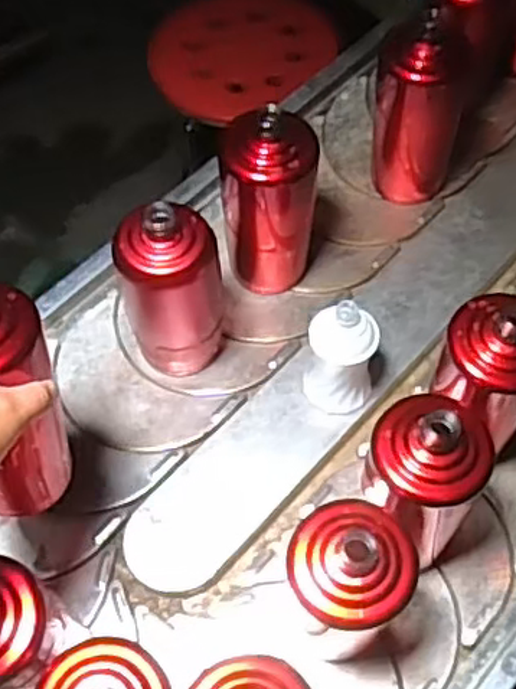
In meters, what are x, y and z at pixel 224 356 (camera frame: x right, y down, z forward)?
(-0.032, 0.012, 0.820)

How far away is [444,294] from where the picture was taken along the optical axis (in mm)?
843

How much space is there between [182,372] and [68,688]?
0.36 meters

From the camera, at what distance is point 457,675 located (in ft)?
2.18

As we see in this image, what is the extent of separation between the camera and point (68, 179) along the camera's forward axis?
81.11 inches

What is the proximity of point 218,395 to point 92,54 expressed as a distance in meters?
1.53

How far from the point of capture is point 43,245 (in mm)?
1930

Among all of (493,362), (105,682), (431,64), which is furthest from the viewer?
(431,64)

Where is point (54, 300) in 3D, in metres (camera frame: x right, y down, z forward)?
(-0.197, -0.042, 0.853)

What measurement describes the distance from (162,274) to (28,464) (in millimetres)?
182

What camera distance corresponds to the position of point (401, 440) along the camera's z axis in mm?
584

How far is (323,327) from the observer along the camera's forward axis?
69.7 centimetres

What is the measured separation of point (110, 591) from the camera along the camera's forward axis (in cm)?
69.6

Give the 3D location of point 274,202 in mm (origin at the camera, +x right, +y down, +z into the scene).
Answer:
(15, -123, 762)

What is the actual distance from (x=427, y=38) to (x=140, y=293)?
1.110 feet

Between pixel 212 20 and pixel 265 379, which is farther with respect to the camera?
pixel 212 20

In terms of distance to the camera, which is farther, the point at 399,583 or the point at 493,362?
the point at 493,362

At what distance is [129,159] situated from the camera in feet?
7.14

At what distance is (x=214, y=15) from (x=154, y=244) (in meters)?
0.94

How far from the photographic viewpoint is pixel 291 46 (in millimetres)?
1459

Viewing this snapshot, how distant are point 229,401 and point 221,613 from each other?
0.622ft

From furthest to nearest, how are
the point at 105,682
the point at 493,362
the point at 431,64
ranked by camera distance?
the point at 431,64, the point at 493,362, the point at 105,682

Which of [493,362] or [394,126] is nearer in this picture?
[493,362]
